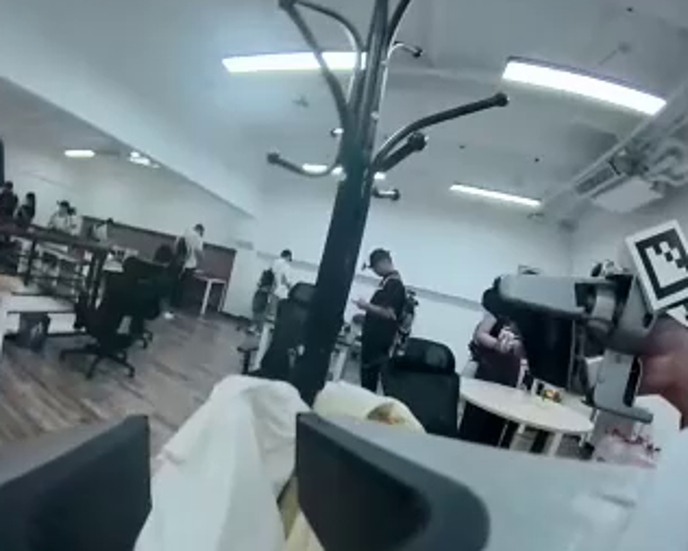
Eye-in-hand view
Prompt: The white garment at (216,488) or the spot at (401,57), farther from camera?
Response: spot at (401,57)

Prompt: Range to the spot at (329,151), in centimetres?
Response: 501.7

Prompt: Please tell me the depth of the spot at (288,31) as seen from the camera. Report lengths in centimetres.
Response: 276.6

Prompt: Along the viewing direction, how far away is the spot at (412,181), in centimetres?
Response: 536.3

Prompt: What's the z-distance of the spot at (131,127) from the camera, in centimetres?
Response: 267.1

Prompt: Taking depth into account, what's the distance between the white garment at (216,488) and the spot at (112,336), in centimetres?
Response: 228.5

